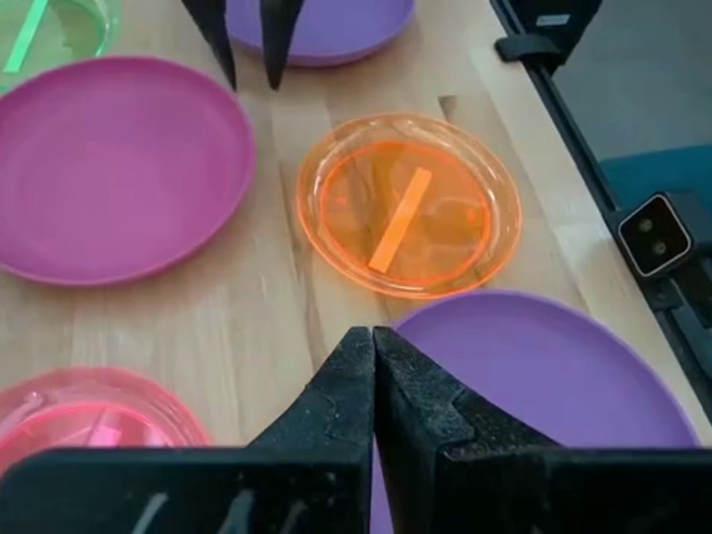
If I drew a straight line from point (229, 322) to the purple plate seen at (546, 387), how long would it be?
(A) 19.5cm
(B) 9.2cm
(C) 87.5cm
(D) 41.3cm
(A) 19.5cm

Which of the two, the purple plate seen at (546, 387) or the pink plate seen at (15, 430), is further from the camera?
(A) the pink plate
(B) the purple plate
(B) the purple plate

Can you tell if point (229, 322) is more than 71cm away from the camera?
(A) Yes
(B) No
(B) No

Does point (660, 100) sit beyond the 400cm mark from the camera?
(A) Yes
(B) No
(B) No

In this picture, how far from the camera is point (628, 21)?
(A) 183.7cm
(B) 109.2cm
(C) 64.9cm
(A) 183.7cm

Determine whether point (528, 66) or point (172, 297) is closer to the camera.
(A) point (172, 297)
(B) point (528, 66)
(A) point (172, 297)

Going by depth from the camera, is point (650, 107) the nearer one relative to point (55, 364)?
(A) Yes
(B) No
(B) No

